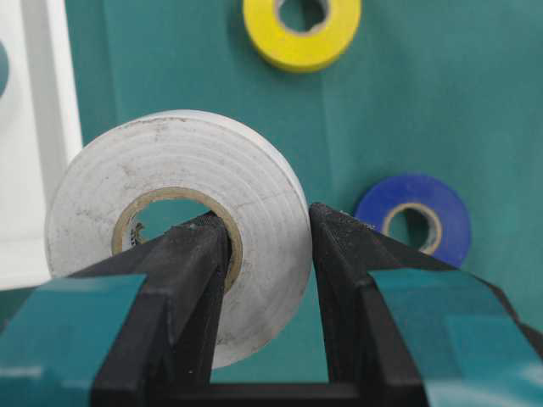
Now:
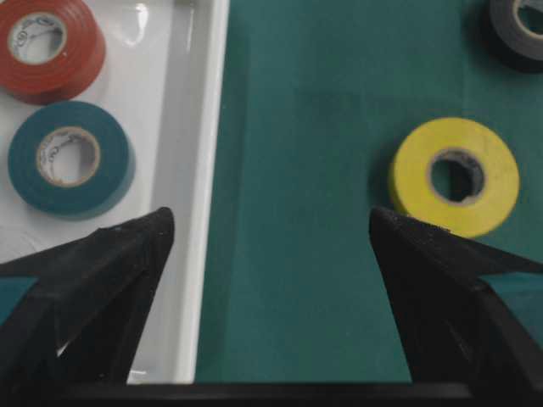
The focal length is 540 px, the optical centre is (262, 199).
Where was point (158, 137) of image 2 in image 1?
[23, 31]
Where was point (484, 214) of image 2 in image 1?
[332, 37]
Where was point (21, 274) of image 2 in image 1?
on the gripper
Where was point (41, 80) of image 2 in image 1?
out of view
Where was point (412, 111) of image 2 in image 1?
out of view
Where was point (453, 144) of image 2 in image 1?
out of view
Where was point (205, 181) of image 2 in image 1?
[65, 61]
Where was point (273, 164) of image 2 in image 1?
[136, 33]
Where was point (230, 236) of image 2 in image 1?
[111, 108]
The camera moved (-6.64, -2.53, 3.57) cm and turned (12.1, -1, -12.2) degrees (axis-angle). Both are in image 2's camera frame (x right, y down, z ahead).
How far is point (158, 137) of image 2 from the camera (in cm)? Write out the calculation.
Match in image 1: (23, 31)
Lens distortion: small
With the camera's turn undone = (23, 31) rotated by (-12.1, 1, 12.2) degrees = (72, 108)
Parallax in x = 72 - 158 = -86 px
Pixels from centre = 72 - 262 = -190 px
Depth = (focal length * move right - pixels from centre * move ahead) / parallax = (540 * (-6.64) - (-190) * 3.57) / (-86) = (-3585.6 - (-678.3)) / (-86) = -2907.3 / (-86) = 33.8 cm
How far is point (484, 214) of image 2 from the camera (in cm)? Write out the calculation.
Match in image 1: (332, 37)
Lens distortion: small
With the camera's turn undone = (332, 37) rotated by (-12.1, 1, 12.2) degrees = (359, 173)
Parallax in x = 359 - 484 = -125 px
Pixels from centre = 359 - 262 = 97 px
Depth = (focal length * move right - pixels from centre * move ahead) / parallax = (540 * (-6.64) - 97 * 3.57) / (-125) = (-3585.6 - 346.29) / (-125) = -3931.89 / (-125) = 31.5 cm
